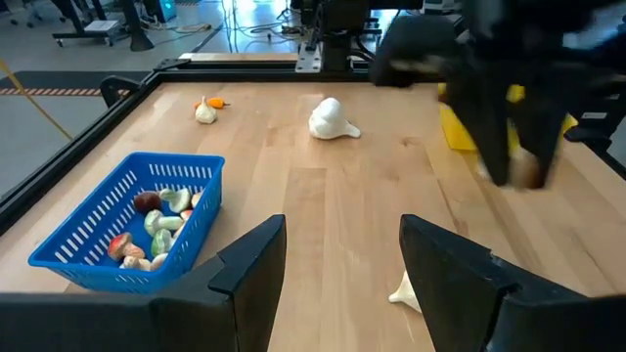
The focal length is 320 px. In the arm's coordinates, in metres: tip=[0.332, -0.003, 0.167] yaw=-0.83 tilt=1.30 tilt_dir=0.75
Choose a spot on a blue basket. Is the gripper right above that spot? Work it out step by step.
Blue basket: pixel (72, 254)
Where the gripper would land: below the picture
Error right in the picture ≈ -0.228 m
Error up in the picture ≈ 0.107 m
Picture right, in the arm's axes = (cos(yaw), sin(yaw)) = (cos(-0.83), sin(-0.83)) = (0.675, -0.738)
Picture up, in the arm's axes = (-sin(yaw), cos(yaw)) = (0.738, 0.675)
Move = error right × picture right + error up × picture up = -0.228 × (0.675, -0.738) + 0.107 × (0.738, 0.675) = (-0.075, 0.240) m
Goal = tip + move = (0.332, -0.003) + (-0.075, 0.240) = (0.257, 0.237) m
Length of the move = √((-0.075)² + 0.240²) = 0.251 m
Lined up (within 0.02 m)? 0.251 ≥ 0.02, so no
